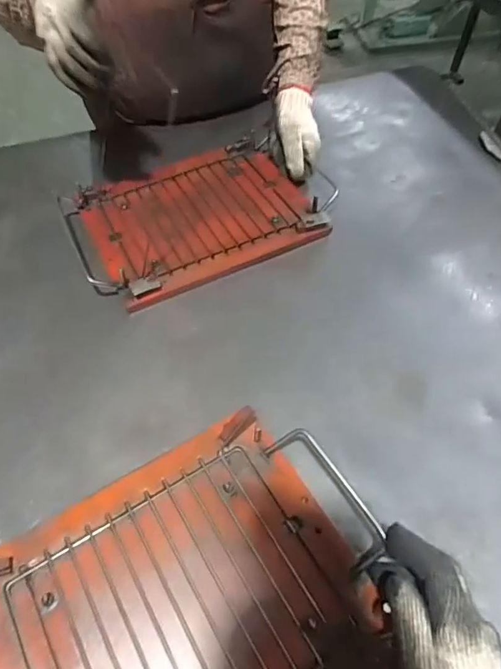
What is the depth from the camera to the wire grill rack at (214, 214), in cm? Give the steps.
Opposite edges: (84, 274), (330, 179)
True span parallel to the image plane ~ 37.4 cm
Apparent span = sqrt((330 - 84)**2 + (274 - 179)**2) = 264 px
Focal length ~ 470 px
Distance from the camera = focal length * true span / apparent span = 470 * 37.4 / 264 = 66.6 cm
